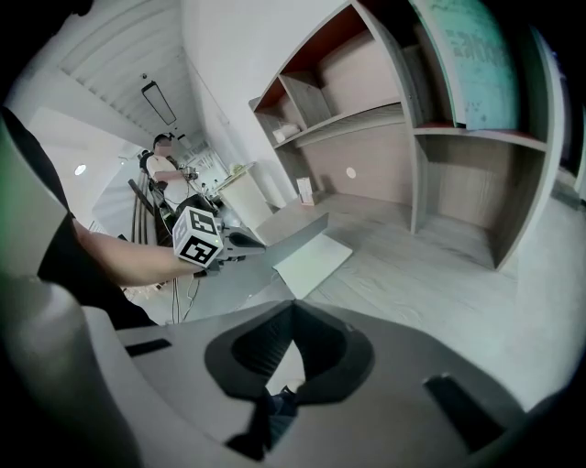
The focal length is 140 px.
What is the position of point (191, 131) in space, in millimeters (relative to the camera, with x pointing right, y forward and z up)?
(-2921, 2864, 2944)

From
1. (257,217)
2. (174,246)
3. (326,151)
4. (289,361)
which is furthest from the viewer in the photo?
(257,217)

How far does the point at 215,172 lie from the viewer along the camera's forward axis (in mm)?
3981

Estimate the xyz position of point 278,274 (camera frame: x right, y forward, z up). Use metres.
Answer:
(-0.051, 0.464, -0.139)

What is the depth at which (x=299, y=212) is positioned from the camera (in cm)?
72.1

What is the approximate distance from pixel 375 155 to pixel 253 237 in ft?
1.572

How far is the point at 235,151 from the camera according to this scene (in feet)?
5.756

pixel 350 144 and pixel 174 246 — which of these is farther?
pixel 350 144

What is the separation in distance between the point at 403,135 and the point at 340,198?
1.285 ft

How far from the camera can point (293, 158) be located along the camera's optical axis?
0.714 m

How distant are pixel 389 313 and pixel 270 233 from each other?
0.588 meters

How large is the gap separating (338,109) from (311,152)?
0.285 metres

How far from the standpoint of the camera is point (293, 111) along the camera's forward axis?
516mm

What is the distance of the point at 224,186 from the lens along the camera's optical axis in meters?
1.049

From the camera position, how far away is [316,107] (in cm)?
37.1

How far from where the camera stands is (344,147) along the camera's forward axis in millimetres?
478

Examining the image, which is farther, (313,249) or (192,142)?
(192,142)
